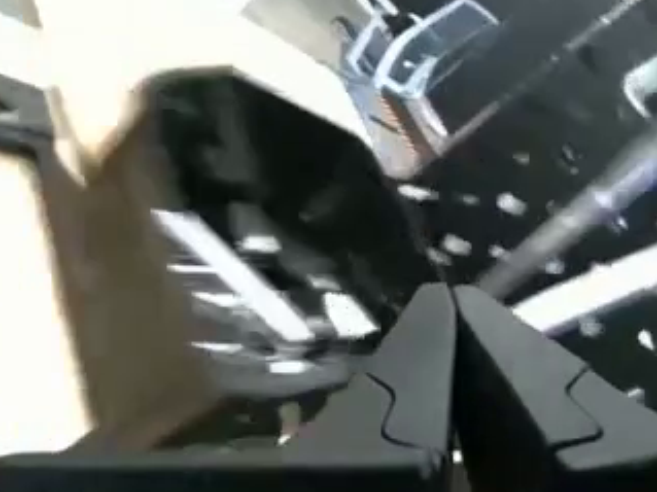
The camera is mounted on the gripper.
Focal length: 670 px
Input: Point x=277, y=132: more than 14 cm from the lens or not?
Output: Yes.
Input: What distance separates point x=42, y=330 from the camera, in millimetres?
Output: 488 mm.
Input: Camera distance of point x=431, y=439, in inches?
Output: 2.4 in.
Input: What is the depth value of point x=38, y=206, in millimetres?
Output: 552 mm.
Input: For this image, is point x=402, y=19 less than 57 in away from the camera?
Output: No.
